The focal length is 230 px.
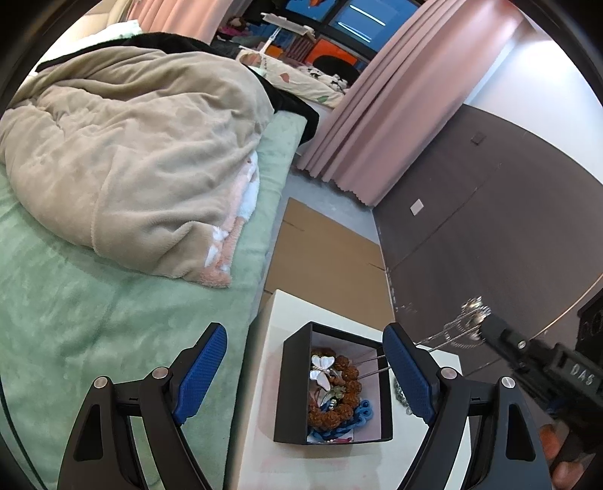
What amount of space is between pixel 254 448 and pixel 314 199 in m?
1.405

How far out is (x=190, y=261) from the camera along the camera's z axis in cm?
23.2

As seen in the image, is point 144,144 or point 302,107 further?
point 302,107

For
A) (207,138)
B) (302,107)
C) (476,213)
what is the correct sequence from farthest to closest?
(302,107)
(476,213)
(207,138)

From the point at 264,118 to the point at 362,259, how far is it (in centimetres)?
96.0

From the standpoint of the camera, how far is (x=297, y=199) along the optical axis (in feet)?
4.414

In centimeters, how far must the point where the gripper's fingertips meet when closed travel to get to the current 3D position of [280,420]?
12.5

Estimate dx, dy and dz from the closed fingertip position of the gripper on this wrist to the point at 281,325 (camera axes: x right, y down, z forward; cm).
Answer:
(-2.5, 3.9, 13.4)

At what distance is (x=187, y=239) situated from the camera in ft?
0.757

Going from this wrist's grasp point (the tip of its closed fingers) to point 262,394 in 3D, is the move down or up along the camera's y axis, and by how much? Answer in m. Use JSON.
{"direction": "down", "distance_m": 0.096}

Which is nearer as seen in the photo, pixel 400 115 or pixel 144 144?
pixel 144 144

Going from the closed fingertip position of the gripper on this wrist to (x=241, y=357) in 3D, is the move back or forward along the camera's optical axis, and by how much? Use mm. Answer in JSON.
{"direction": "forward", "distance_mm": 95}

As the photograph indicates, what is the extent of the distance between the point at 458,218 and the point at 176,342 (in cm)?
120.0

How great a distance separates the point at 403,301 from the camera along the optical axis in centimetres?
111.0

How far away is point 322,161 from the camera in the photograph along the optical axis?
1.445 meters

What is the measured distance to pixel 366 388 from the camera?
234mm

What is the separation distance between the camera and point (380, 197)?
164.8 centimetres

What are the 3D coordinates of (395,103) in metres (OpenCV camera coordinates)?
(0.582, -1.000, 1.123)

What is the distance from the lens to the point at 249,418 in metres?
0.177

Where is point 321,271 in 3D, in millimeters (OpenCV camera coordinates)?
(83, 43, 1055)

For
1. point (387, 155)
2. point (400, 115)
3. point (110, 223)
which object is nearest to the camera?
point (110, 223)

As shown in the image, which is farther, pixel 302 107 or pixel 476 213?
pixel 302 107

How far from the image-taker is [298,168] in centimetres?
150.7

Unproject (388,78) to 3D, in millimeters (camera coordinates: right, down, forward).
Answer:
(510, -1093, 994)

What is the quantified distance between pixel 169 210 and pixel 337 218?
1.297 meters

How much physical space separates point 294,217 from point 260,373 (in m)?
1.053

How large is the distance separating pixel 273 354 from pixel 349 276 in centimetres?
93.3
